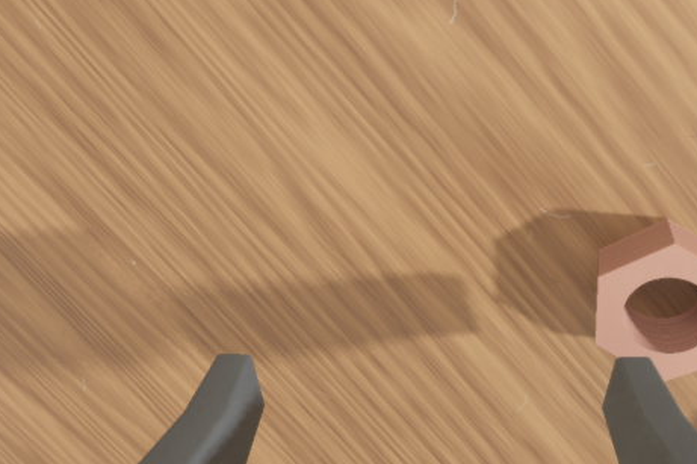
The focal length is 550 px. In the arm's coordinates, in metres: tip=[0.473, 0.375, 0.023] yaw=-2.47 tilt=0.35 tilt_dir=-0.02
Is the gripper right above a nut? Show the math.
Nut: at (685, 331)
Where the gripper would land: (469, 301)
Error right in the picture ~ 0.056 m
Error up in the picture ~ 0.005 m (measured parallel to the ground, though from here the point appears below the landing spot)
Picture right, in the arm's axes = (cos(yaw), sin(yaw)) = (cos(-2.47), sin(-2.47)) = (-0.783, -0.622)
Picture up, in the arm's axes = (-sin(yaw), cos(yaw)) = (0.622, -0.783)
Move = error right * picture right + error up * picture up = 0.056 * (-0.783, -0.622) + 0.005 * (0.622, -0.783) = (-0.041, -0.039) m
Goal = tip + move = (0.473, 0.375) + (-0.041, -0.039) = (0.432, 0.336) m
Distance to move = sqrt((-0.041)**2 + (-0.039)**2) = 0.057 m
Lined up (within 0.02 m)? 0.057 >= 0.02, so no
